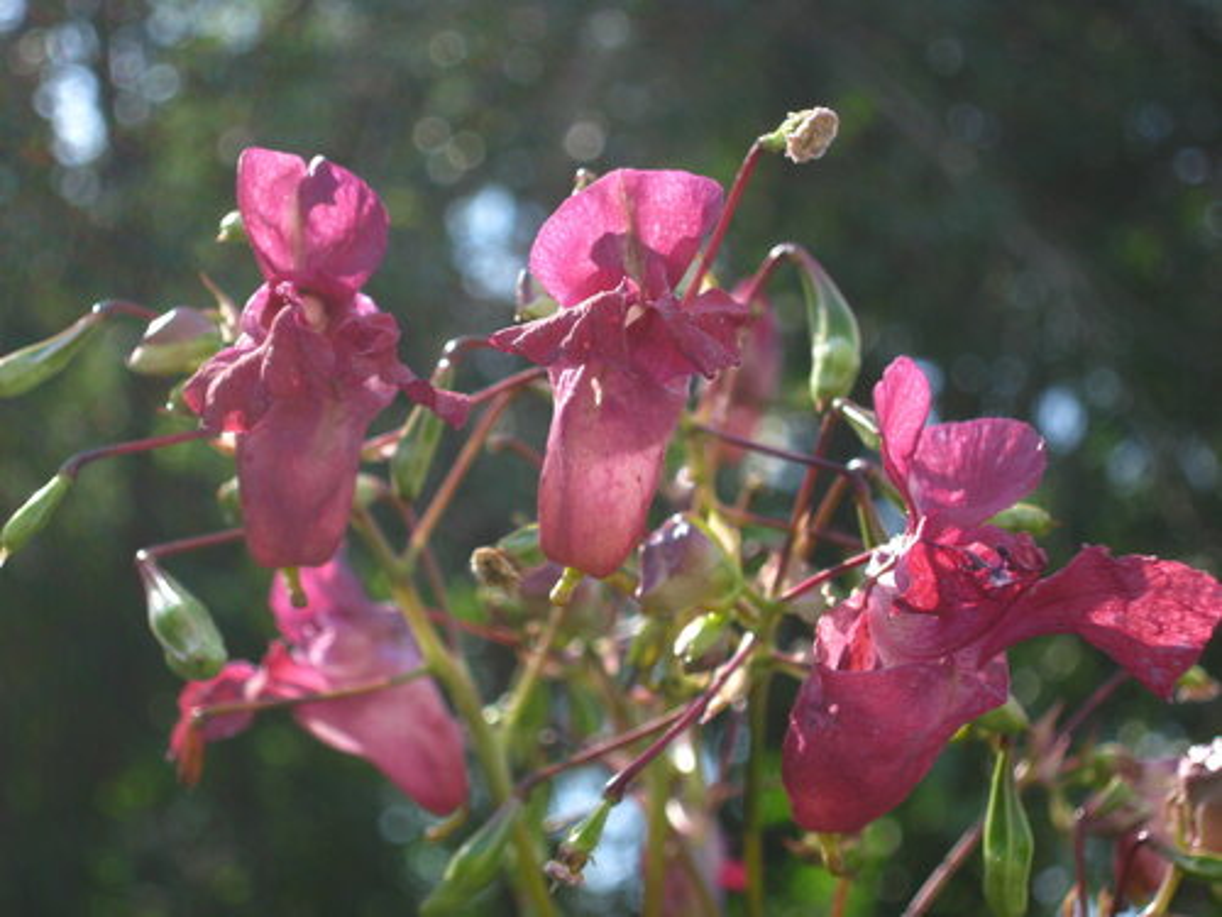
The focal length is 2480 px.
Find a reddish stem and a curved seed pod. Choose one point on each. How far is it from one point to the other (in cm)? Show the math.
Reddish stem: at (678, 725), depth ≈ 21.6 cm
Curved seed pod: at (182, 624), depth ≈ 23.3 cm
Gap in the image plane ≈ 4.7 cm
Depth gap = 23.3 - 21.6 = 1.7 cm
Straight-line distance = sqrt(gap in the image plane^2 + depth gap^2) = sqrt(4.7^2 + 1.7^2) = 5.0 cm
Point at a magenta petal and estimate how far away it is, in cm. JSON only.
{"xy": [876, 737], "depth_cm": 21.4}
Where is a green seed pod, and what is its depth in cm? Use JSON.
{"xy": [827, 331], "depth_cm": 23.9}
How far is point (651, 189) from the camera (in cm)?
21.8
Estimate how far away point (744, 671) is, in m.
0.232
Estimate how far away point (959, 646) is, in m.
0.211
